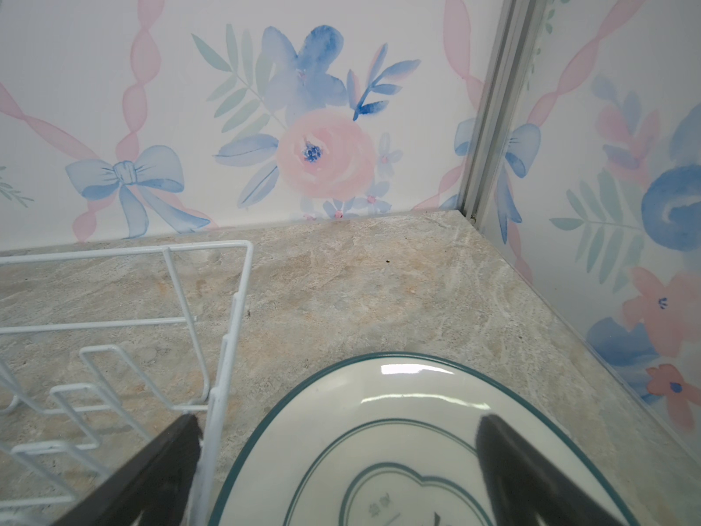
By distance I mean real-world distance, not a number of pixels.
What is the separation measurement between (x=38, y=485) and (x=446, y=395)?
0.272 m

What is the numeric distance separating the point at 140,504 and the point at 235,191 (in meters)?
0.412

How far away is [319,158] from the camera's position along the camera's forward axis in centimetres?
42.7

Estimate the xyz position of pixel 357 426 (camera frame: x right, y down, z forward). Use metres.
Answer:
(0.004, 0.097, 0.187)

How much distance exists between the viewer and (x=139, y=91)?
342 mm

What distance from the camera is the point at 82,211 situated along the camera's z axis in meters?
0.399

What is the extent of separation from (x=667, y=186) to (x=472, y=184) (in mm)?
233

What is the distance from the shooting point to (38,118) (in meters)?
0.335

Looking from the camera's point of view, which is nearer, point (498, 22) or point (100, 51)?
point (100, 51)

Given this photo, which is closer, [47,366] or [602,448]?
[602,448]

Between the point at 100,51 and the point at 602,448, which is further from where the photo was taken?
the point at 100,51

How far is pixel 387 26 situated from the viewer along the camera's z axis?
35.8 cm

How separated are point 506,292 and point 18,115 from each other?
0.593 meters

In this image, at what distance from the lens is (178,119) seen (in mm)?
365

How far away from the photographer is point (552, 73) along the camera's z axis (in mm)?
349

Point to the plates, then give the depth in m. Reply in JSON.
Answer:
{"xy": [377, 410], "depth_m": 0.193}

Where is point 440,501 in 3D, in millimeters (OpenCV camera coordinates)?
(48, 120, 161)

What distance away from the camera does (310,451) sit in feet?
0.571
